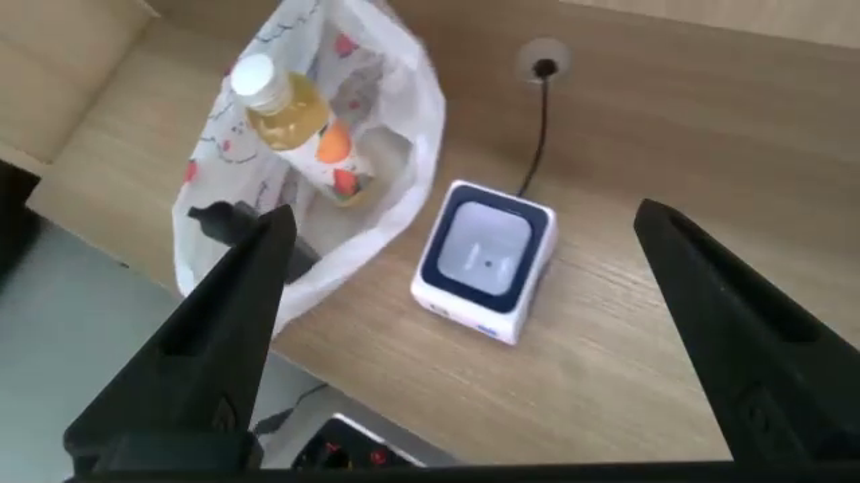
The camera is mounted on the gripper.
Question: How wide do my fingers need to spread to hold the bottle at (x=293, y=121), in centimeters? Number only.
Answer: 5.7

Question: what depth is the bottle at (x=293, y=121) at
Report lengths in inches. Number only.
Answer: 13.3

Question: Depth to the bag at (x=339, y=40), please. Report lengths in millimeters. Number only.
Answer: 469

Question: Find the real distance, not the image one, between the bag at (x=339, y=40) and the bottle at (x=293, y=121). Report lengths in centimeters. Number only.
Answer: 17.9

